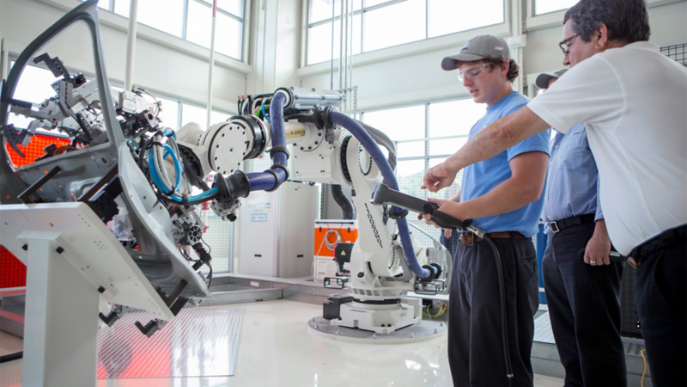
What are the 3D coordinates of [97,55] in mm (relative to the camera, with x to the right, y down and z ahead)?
(-1038, -581, 1724)

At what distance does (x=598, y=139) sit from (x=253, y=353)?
3334 mm

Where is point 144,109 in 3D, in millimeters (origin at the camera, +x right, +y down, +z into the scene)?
(-1055, -444, 2168)

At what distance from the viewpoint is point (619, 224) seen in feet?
4.00

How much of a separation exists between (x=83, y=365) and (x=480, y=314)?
5.63 ft

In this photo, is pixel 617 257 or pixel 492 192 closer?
pixel 492 192

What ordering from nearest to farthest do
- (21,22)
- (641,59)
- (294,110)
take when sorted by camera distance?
(641,59) < (294,110) < (21,22)

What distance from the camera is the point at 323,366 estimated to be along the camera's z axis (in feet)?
11.0

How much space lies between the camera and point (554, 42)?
7367mm

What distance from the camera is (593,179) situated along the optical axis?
214cm

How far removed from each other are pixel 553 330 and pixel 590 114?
145 cm

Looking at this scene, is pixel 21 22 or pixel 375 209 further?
pixel 21 22

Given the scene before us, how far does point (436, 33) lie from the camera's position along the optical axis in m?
8.56

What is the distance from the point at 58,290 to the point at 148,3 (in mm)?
8131

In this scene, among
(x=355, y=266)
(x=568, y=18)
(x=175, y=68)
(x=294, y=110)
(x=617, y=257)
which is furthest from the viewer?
(x=175, y=68)

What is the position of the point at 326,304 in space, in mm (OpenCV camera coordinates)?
(-197, 1307, 4805)

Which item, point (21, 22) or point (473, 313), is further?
point (21, 22)

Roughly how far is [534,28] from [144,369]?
316 inches

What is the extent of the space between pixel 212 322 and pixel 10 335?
190 cm

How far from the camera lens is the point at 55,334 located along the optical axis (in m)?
1.70

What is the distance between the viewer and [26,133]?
2201mm

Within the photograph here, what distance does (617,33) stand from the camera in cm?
131

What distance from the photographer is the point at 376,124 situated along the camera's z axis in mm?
9195
